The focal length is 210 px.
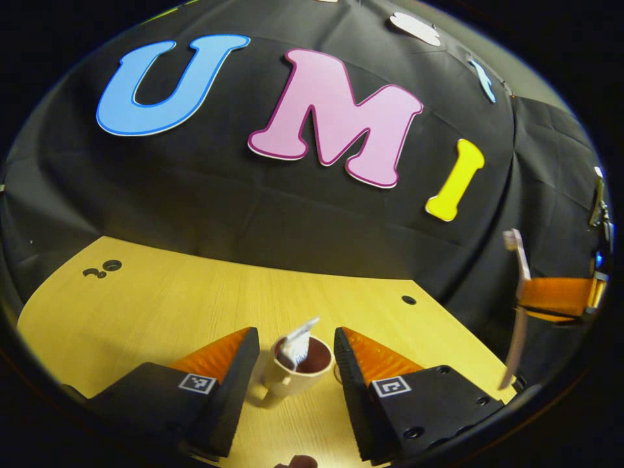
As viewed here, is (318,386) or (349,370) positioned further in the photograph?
(318,386)

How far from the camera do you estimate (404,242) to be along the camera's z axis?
59.8 cm

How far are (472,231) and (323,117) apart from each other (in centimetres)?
70.7

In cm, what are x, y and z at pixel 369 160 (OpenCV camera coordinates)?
(13.2, -19.0, 43.4)

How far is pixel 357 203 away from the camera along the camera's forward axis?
0.492m

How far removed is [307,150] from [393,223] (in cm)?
32.4

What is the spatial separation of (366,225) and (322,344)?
38.1cm

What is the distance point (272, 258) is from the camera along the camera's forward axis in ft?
1.780

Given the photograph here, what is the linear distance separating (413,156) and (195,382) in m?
0.576

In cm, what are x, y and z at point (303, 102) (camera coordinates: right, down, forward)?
(-1.2, -29.5, 33.4)

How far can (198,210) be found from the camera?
1.378ft

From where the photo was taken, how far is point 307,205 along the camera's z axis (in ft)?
1.547

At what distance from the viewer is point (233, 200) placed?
1.397 feet

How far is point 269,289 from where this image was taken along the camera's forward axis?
1.539 ft

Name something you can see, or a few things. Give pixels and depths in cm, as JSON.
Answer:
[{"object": "cup", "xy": [298, 376], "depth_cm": 17.4}, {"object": "desk", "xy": [158, 305], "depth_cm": 28.9}]

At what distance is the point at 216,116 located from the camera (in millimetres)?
310

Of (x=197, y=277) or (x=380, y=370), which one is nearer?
(x=380, y=370)

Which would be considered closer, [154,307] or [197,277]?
[154,307]
